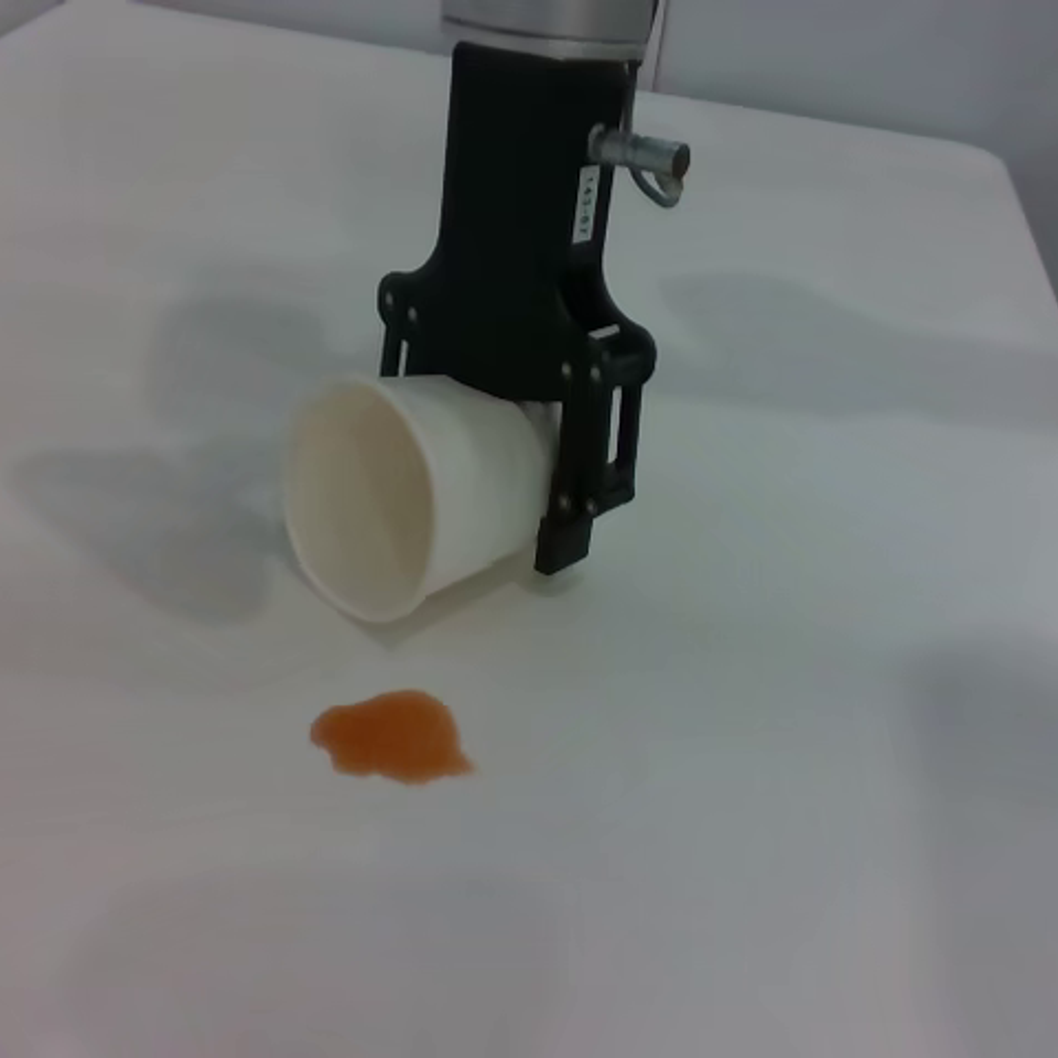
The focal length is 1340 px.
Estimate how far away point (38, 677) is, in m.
0.36
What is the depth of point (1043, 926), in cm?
33.5
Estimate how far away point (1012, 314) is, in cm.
64.3
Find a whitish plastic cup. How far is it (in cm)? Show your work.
Location: (415, 474)
Endpoints: (285, 500), (545, 500)
Apparent size = 545 − 285 = 260 px
Actual size ≈ 7.7 cm
Distance = focal length × actual size / apparent size = 1340 × 7.7 / 260 = 39.7 cm
